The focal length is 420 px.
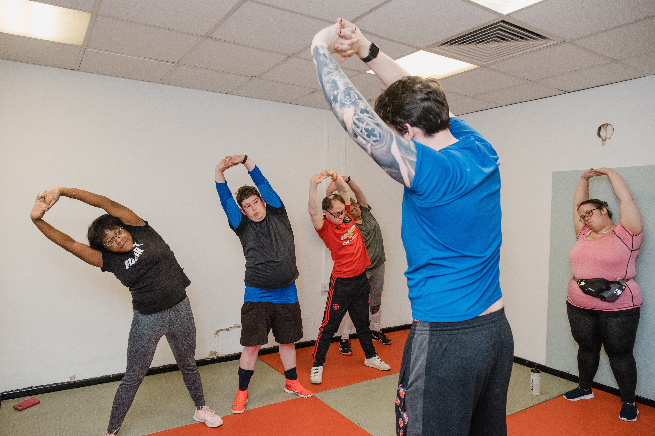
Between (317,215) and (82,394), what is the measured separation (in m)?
2.26

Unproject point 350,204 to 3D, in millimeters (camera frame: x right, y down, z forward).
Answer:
(218, -127, 4062)

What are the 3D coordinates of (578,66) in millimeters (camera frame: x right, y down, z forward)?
(1861, -1125, 3143)

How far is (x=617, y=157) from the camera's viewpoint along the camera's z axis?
3484 millimetres

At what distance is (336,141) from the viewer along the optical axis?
4656 millimetres

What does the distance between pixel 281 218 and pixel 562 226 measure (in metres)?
2.55

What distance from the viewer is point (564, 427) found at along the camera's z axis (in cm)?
290

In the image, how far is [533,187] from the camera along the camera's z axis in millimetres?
4113

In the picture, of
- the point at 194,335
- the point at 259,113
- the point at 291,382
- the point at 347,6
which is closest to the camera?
the point at 347,6

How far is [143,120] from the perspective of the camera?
3.62 metres

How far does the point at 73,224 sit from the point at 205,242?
106 cm

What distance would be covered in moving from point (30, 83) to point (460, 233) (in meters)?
3.53

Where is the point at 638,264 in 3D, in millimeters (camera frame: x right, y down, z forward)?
(2454, 366, 3340)

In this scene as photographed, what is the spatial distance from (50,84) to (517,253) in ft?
14.4

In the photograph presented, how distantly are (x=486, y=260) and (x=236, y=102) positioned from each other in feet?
11.4

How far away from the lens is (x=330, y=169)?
15.2ft

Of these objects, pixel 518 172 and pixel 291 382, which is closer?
pixel 291 382

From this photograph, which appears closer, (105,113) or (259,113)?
(105,113)

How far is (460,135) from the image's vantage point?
3.91 ft

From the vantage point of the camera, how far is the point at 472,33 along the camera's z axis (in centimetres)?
264

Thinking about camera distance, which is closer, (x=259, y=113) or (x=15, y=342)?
(x=15, y=342)

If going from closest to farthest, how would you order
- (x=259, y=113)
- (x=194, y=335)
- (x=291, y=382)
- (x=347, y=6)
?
(x=347, y=6) < (x=194, y=335) < (x=291, y=382) < (x=259, y=113)

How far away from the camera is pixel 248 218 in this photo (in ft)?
10.8
